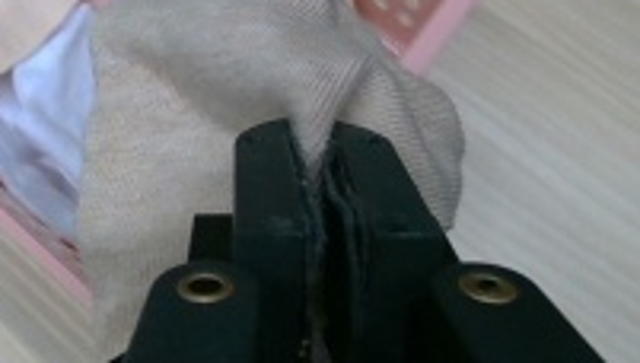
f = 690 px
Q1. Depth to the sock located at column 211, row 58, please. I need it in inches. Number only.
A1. 4.9

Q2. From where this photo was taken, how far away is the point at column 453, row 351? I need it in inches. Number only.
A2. 2.7

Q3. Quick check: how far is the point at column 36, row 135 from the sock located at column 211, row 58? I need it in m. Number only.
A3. 0.212

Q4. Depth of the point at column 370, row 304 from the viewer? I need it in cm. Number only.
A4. 8.0

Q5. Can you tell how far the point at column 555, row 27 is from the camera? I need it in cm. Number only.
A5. 38.7

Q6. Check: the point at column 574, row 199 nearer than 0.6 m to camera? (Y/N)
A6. Y

